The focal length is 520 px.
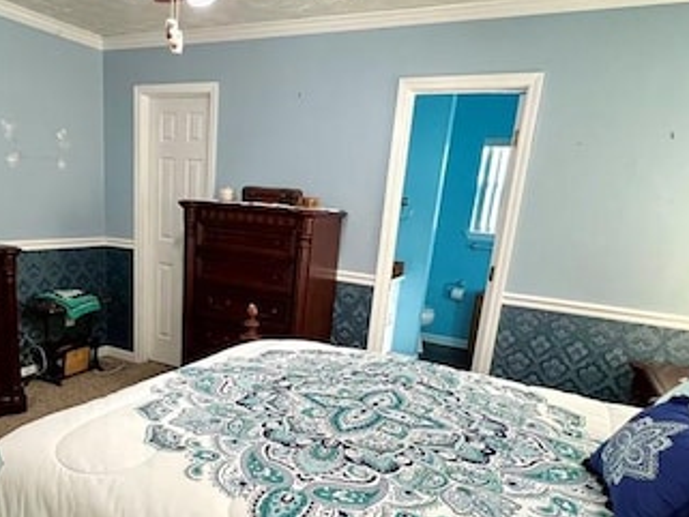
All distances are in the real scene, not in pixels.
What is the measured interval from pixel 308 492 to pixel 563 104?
2661 millimetres

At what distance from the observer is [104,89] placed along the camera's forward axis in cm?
402

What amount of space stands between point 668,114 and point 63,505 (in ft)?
10.3

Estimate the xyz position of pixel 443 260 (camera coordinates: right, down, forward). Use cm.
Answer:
(94, 9, 561)

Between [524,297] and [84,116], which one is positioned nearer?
[524,297]

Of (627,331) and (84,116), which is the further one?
(84,116)

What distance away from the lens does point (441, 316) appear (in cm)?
561

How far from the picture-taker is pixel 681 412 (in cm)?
137

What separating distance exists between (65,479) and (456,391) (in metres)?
1.33

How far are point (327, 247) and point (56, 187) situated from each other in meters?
2.09

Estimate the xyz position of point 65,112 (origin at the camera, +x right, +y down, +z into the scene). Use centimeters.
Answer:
(-207, -104, 372)

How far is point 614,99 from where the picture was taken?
3026 millimetres

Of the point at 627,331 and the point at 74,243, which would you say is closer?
the point at 627,331

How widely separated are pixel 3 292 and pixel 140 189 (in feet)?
4.65

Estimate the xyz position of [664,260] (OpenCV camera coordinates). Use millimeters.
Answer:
(1575, 62, 2970)

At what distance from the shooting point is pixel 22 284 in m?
3.41

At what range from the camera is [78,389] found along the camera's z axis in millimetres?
3399

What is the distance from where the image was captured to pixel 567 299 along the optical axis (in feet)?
10.2

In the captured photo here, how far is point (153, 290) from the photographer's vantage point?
4.05m

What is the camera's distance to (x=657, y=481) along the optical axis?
113cm

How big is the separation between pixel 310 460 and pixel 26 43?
355 cm
